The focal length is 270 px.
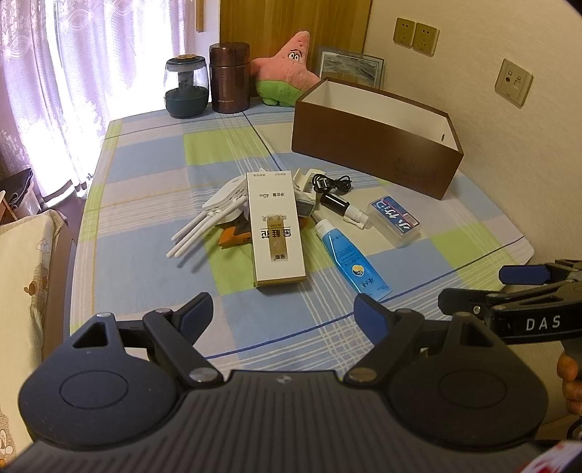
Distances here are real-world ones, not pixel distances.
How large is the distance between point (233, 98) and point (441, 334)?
724 mm

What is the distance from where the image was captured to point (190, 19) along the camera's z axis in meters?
1.081

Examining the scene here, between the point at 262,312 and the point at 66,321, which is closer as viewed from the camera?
the point at 262,312

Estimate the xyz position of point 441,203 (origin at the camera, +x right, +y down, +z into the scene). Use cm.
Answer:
(32.1, -5.9, 48.6)

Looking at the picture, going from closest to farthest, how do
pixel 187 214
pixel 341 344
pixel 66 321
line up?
1. pixel 341 344
2. pixel 187 214
3. pixel 66 321

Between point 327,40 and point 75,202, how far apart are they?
179.0 cm

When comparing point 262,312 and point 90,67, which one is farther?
point 90,67

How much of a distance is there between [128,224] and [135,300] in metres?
0.144

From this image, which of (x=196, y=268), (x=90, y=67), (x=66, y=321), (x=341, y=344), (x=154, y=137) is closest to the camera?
(x=341, y=344)

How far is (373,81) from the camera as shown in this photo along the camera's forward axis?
737 mm

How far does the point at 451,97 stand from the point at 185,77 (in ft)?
2.273

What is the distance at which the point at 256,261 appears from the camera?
1.016 ft

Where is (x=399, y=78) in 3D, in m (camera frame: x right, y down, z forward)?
(0.356, -0.476, 0.684)

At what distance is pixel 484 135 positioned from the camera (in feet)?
1.611

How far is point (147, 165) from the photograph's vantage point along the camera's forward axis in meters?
0.491

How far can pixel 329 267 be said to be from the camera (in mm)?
366

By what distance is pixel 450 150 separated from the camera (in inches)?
16.22

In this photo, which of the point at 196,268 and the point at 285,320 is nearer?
the point at 285,320

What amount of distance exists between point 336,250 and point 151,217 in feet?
0.949

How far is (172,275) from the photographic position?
33.1cm

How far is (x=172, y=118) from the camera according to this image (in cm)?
64.4

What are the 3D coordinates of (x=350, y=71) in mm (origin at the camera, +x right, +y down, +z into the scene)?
(210, -508, 731)

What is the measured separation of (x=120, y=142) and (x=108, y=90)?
1050mm
